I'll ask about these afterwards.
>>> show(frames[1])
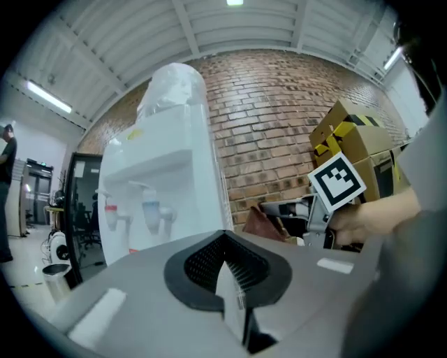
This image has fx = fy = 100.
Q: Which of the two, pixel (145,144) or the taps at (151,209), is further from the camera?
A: pixel (145,144)
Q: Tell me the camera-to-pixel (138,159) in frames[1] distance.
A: 15.5 cm
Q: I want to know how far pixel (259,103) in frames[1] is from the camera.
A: 62.8 cm
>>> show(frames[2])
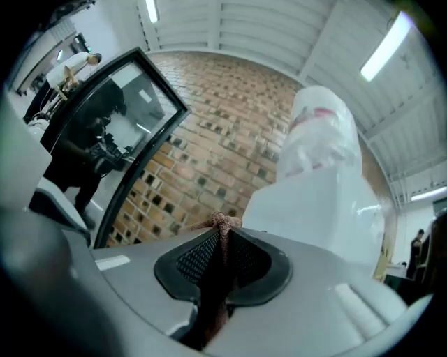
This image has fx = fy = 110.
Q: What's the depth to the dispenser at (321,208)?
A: 8.7 cm
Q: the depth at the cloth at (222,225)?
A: 10.9 cm
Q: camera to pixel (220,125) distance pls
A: 58.5 cm
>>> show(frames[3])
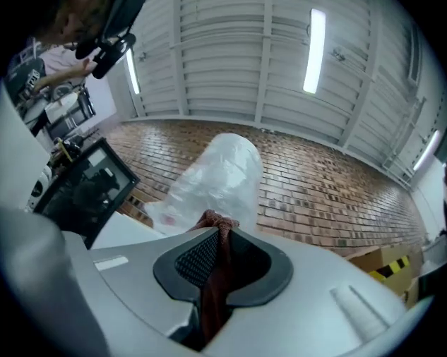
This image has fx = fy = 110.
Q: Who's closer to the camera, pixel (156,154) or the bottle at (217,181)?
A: the bottle at (217,181)
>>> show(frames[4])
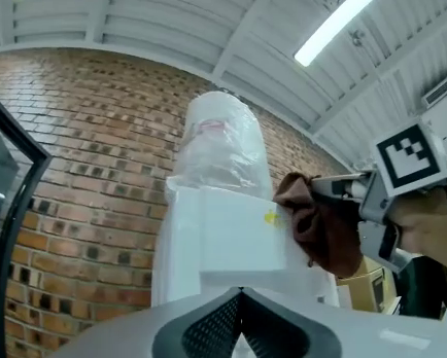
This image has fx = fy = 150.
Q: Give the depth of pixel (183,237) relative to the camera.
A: 14.4 cm
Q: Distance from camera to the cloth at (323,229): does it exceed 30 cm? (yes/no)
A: no
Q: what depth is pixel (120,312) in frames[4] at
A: 31.4 cm
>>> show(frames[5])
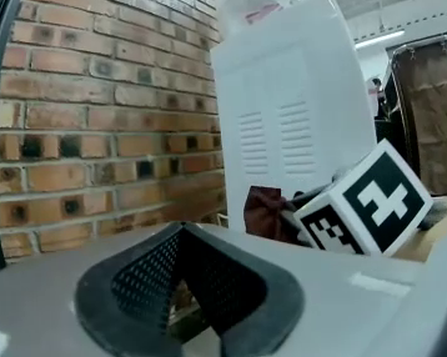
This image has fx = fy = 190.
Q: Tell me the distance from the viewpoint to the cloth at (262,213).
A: 32.4 cm
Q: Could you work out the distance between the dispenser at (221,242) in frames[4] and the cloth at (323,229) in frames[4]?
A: 15.7 cm
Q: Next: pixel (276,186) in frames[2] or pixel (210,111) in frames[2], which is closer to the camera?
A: pixel (276,186) in frames[2]
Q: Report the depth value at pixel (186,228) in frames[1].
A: 15.7 cm
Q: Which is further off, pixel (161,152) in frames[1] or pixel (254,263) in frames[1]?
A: pixel (161,152) in frames[1]
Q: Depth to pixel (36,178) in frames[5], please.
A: 24.3 cm
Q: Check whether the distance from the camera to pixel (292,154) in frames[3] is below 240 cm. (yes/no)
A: yes
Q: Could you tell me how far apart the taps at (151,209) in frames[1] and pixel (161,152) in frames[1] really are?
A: 8.9 cm
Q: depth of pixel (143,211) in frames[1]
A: 17.2 cm
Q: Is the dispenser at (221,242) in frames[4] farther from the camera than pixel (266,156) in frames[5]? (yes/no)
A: no
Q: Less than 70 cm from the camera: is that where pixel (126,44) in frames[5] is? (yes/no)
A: yes
